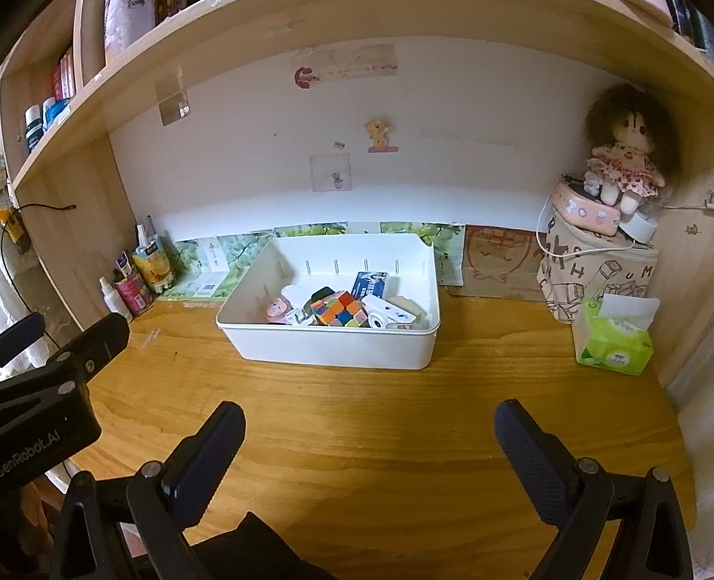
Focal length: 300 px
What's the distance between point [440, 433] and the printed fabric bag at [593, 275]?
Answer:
32.9 cm
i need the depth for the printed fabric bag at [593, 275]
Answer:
35.1 cm
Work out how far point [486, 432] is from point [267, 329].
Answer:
30.4 cm
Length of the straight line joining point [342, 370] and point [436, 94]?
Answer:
44.3 cm
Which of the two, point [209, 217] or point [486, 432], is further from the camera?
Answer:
point [209, 217]
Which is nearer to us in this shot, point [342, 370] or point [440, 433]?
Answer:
point [440, 433]
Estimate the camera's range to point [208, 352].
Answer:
46.8 cm
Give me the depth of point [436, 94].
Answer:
38.1 cm
